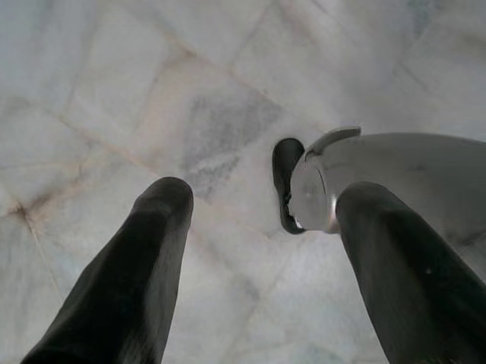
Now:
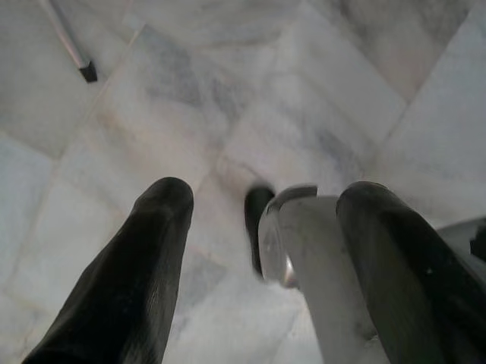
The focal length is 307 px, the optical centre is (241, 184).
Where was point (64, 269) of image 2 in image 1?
[119, 97]
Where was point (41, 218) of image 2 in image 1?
[98, 43]
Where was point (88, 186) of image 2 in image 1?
[145, 12]
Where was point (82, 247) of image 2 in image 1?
[137, 75]
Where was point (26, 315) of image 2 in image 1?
[81, 142]
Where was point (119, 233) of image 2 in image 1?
on the gripper
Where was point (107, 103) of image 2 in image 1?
out of view
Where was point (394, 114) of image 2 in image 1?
out of view
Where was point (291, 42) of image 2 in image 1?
out of view
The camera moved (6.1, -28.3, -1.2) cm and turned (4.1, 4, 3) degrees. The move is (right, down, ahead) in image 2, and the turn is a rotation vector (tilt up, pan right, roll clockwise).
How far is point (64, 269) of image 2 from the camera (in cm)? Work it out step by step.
Same point in image 1: (119, 97)
Lens distortion: small
Corrected for the turn = (119, 97) rotated by (-4.1, -4, -3) degrees = (92, 125)
Disparity in y = 125 - 269 = -144 px
Pixels from centre = 125 - 184 = -59 px
Depth = (focal length * move down - pixels from centre * move ahead) / disparity = (307 * (-28.3) - (-59) * (-1.2)) / (-144) = (-8688.1 - 70.8) / (-144) = -8758.9 / (-144) = 60.8 cm
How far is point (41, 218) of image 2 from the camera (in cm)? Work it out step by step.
Same point in image 1: (98, 43)
Lens distortion: small
Corrected for the turn = (98, 43) rotated by (-4.1, -4, -3) degrees = (69, 72)
Disparity in y = 72 - 218 = -146 px
Pixels from centre = 72 - 184 = -112 px
Depth = (focal length * move down - pixels from centre * move ahead) / disparity = (307 * (-28.3) - (-112) * (-1.2)) / (-146) = (-8688.1 - 134.4) / (-146) = -8822.5 / (-146) = 60.4 cm
